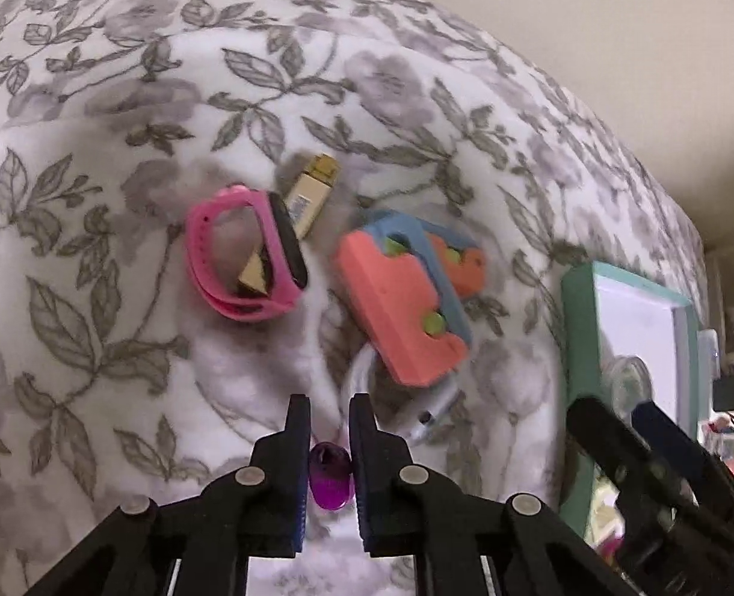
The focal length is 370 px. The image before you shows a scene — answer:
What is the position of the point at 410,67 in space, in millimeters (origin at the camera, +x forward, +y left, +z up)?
(243, -38, 176)

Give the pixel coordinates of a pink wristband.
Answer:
(239, 258)

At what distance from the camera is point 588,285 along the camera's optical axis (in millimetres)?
216

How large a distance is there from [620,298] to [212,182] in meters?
0.322

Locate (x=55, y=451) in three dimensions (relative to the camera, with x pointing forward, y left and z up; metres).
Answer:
(0.114, 0.142, -0.071)

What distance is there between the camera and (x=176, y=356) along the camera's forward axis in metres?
0.148

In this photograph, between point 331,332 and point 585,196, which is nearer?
point 331,332

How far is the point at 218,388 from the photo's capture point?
151 mm

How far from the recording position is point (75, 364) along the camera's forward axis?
0.129 metres

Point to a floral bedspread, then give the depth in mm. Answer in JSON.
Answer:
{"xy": [25, 258], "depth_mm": 127}

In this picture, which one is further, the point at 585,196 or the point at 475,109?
the point at 585,196

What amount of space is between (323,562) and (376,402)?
0.087 metres

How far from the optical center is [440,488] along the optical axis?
0.246 ft

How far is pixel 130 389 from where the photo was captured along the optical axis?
136 millimetres

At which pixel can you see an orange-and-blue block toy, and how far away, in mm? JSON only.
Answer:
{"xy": [410, 300], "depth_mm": 150}

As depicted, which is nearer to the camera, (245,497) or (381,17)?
(245,497)

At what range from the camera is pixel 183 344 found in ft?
0.493

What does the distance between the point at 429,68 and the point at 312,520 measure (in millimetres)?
312

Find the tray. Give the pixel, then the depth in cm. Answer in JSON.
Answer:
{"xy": [580, 320], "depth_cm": 22.1}

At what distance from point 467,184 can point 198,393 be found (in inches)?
7.89

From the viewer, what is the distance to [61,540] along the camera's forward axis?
101mm
